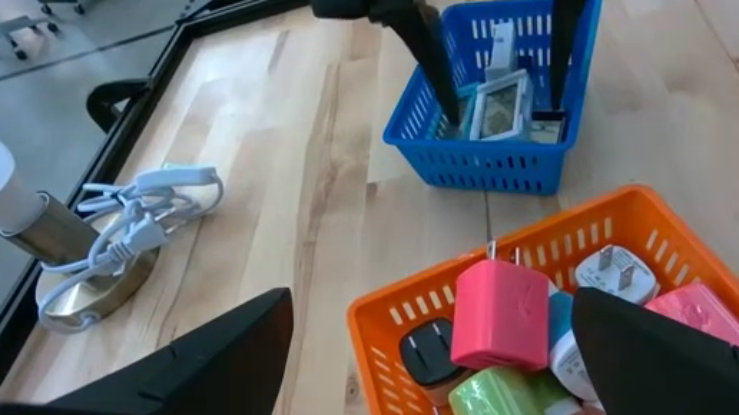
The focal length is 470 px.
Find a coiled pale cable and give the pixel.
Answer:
(146, 206)

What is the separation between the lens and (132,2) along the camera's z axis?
368.6cm

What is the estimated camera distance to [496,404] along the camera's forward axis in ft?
0.533

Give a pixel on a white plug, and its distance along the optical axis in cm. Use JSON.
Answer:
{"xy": [616, 272], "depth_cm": 20.1}

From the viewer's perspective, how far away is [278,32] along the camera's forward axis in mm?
562

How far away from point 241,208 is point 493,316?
0.849ft

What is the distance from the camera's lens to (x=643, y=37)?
34.9 centimetres

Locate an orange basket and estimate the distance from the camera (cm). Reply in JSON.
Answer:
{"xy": [605, 233], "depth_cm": 21.9}

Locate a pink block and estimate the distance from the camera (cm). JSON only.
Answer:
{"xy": [500, 312], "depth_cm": 17.6}

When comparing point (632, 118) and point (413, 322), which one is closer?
point (413, 322)

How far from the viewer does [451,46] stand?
360 mm

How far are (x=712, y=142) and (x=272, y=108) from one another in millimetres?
361

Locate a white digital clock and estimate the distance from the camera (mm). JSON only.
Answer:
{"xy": [500, 105], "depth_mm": 293}

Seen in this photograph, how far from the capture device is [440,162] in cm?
28.9

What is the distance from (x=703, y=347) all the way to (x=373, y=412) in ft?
0.447

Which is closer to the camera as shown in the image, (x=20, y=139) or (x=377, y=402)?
(x=377, y=402)

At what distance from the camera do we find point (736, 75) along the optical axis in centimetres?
29.7

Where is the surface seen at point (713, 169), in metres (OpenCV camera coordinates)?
(0.200, -0.022, 0.258)

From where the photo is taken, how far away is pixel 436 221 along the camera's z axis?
1.000 feet

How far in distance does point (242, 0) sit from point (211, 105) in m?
0.209

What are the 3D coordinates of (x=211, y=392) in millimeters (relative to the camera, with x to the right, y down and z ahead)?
(-24, 28, 69)

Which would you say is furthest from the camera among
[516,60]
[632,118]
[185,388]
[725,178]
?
[516,60]
